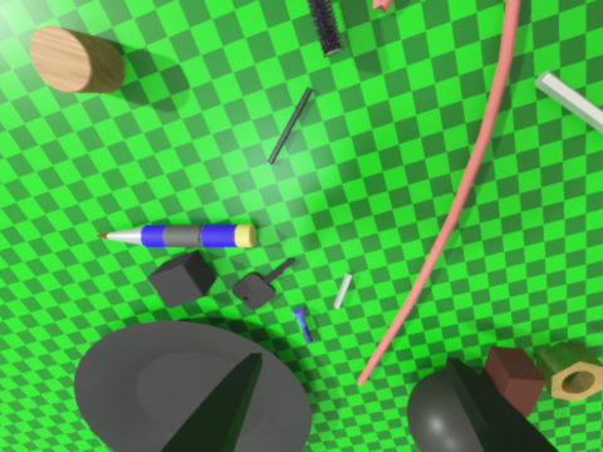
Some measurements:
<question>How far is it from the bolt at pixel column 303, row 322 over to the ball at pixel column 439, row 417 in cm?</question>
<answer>11.4 centimetres.</answer>
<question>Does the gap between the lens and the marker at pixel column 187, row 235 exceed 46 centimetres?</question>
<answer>No.</answer>
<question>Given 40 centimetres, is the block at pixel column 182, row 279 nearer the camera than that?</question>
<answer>Yes.</answer>
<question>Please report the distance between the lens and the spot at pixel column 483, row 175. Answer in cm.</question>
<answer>18.2 centimetres.</answer>
